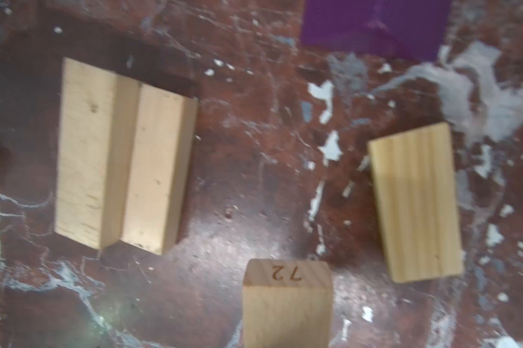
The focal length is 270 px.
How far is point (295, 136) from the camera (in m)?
0.129
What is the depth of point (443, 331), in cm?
13.7
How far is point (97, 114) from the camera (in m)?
0.114
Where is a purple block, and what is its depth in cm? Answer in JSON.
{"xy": [376, 14], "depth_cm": 8.8}
